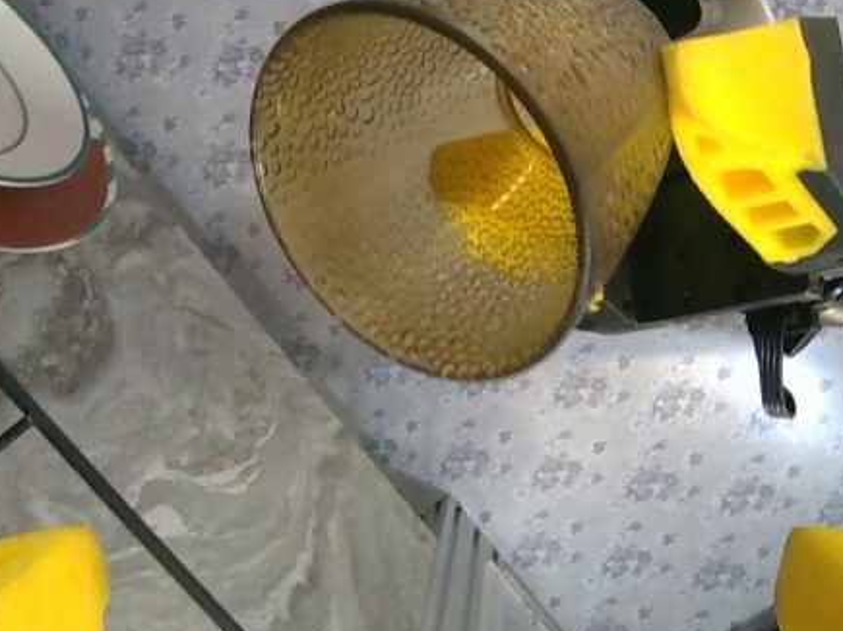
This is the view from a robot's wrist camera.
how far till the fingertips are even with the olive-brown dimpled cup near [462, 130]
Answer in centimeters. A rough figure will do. 11
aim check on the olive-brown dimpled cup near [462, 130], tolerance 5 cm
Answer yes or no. Yes.
